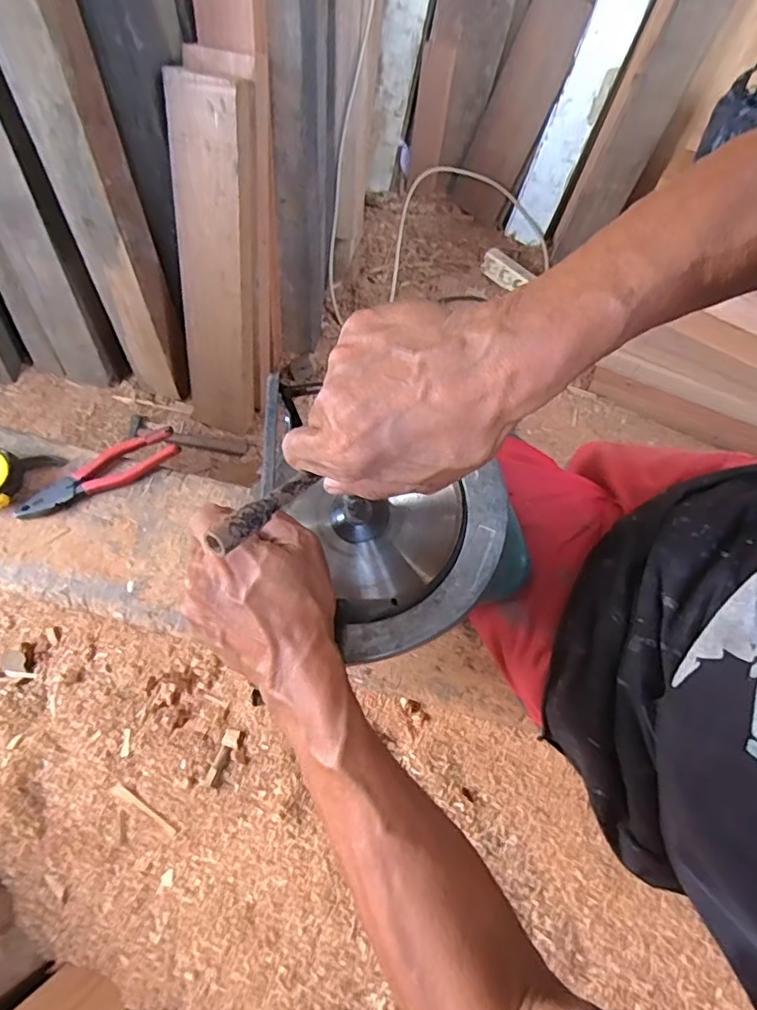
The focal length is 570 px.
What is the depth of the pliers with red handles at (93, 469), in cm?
66.0
